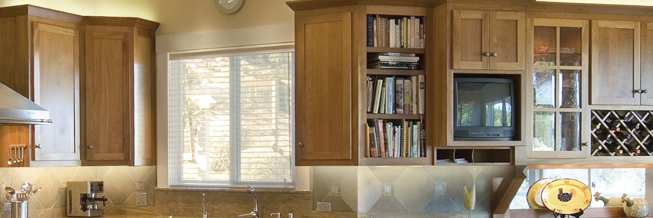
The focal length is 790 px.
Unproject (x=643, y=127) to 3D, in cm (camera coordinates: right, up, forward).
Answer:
(224, -13, 561)

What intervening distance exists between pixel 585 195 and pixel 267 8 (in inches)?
103

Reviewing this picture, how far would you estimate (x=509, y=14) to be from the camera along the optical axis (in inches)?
205

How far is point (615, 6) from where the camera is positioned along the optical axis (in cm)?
552

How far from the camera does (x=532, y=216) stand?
5.63 meters

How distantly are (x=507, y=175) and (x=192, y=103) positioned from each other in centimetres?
241

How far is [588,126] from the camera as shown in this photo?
5.47m

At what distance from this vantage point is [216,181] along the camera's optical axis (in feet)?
19.5

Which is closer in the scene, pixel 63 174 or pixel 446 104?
pixel 446 104

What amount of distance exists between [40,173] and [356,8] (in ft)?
8.93

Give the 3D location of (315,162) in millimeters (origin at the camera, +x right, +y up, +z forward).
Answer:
(-74, -356, 5309)

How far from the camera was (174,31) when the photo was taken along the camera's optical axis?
6104mm

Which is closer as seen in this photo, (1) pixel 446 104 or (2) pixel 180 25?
(1) pixel 446 104

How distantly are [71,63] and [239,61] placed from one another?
1.23 meters

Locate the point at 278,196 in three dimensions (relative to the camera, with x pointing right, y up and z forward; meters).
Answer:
(-0.35, -0.63, 5.68)

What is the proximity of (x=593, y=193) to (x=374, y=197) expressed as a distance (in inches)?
70.4

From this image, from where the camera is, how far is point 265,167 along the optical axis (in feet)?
19.0

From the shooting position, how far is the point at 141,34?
5992 millimetres

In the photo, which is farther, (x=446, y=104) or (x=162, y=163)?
(x=162, y=163)

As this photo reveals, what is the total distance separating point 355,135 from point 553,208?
151 centimetres

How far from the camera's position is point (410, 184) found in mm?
5522
